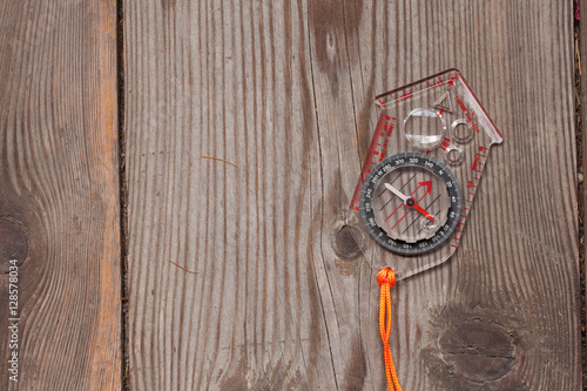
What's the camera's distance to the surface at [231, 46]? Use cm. 40.2 cm.
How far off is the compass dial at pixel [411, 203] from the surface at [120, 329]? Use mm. 163 mm.
